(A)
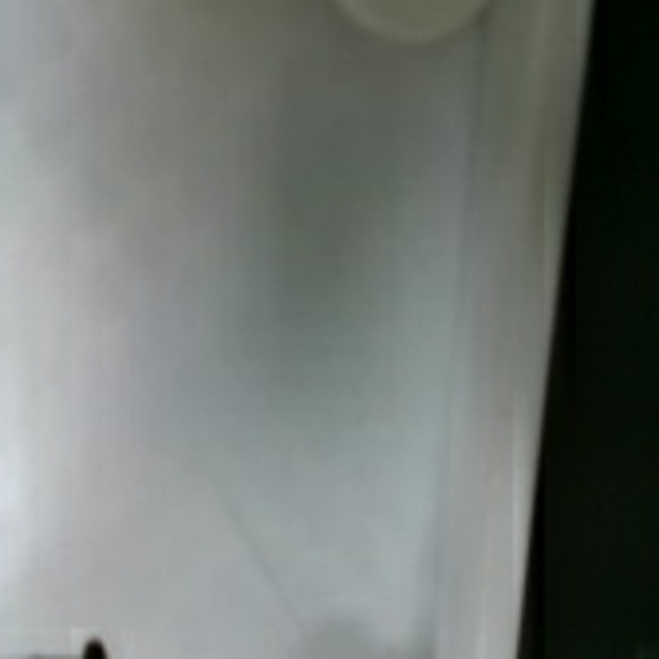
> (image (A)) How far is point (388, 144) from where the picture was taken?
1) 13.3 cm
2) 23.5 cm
1
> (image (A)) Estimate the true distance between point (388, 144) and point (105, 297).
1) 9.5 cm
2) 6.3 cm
2
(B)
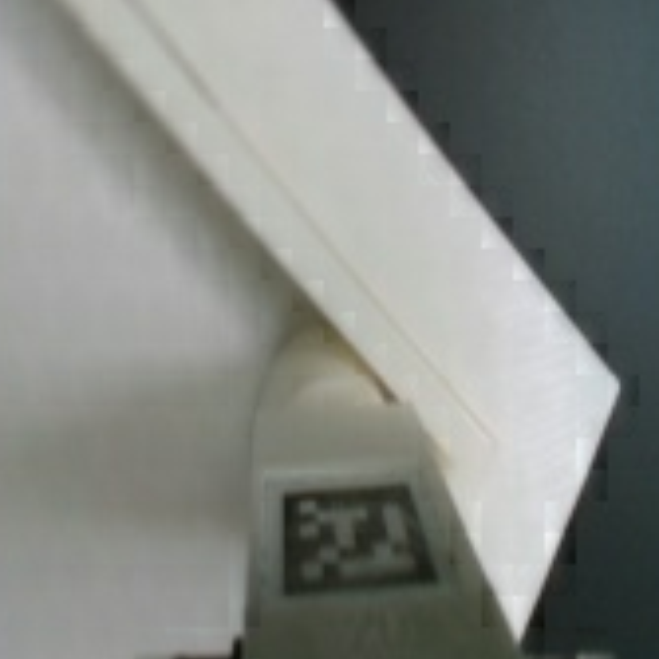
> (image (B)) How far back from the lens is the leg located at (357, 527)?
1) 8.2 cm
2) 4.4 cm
1
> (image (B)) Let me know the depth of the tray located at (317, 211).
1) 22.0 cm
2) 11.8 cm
2
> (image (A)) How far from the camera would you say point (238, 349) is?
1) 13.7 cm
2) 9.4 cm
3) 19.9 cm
1
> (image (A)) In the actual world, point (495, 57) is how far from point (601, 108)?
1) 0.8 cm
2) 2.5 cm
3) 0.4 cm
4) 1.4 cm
2
